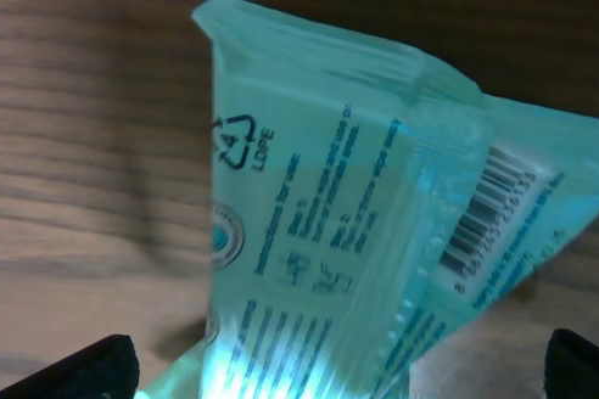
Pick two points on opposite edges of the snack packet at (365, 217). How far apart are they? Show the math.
True span ≈ 4.3 cm
Opposite edges: (213, 218), (458, 217)
Span in pixels = √((458 − 213)² + (218 − 217)²) = 245 px
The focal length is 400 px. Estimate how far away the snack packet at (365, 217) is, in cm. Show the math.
Depth = focal length × true span ÷ span in pixels = 400 × 4.3 ÷ 245 = 7.0 cm
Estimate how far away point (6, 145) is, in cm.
10.9
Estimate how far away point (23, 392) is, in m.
0.066
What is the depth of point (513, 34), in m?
0.084
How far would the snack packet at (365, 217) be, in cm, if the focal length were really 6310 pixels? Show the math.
Depth = focal length × true span ÷ span in pixels = 6310 × 4.3 ÷ 245 = 110.7 cm
